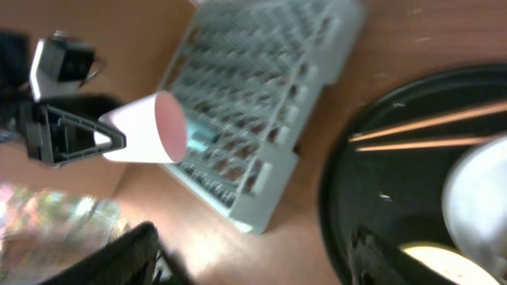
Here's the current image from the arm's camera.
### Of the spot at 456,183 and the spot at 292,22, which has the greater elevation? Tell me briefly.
Of the spot at 456,183 and the spot at 292,22, the spot at 292,22 is higher.

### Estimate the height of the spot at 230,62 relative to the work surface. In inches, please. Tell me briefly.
The spot at 230,62 is 2.5 inches above the work surface.

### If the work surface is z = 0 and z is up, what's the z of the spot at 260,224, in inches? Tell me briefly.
Relative to the work surface, the height of the spot at 260,224 is 0.8 inches.

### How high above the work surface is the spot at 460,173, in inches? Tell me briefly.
Measured up from the work surface, the spot at 460,173 is at 0.9 inches.

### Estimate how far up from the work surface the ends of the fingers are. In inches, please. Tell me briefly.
The fingertips are 13.0 inches off the work surface.

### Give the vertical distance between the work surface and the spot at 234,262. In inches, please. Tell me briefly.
Relative to the work surface, the height of the spot at 234,262 is 0.0 inches.

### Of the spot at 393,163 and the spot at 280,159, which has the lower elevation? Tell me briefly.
The one that's lower is the spot at 393,163.

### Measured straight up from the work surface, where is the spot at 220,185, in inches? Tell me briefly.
Measured up from the work surface, the spot at 220,185 is at 0.7 inches.

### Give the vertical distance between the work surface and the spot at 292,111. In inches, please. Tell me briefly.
Measured up from the work surface, the spot at 292,111 is at 2.5 inches.

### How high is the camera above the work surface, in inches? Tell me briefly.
The camera is 16.1 inches above the work surface.

